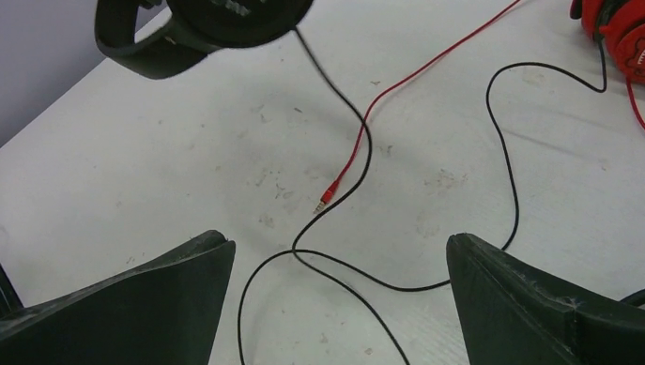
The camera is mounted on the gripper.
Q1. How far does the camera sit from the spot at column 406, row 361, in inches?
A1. 11.4

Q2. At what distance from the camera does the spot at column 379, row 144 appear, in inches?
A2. 16.0

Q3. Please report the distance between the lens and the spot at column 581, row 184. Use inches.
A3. 12.5

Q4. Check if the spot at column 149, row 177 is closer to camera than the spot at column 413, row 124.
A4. no

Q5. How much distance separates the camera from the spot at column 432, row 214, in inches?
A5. 13.6

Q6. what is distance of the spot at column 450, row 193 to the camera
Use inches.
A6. 13.8

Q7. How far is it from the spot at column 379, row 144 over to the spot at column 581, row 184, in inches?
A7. 7.1

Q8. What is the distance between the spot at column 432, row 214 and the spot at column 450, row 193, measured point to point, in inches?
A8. 1.0

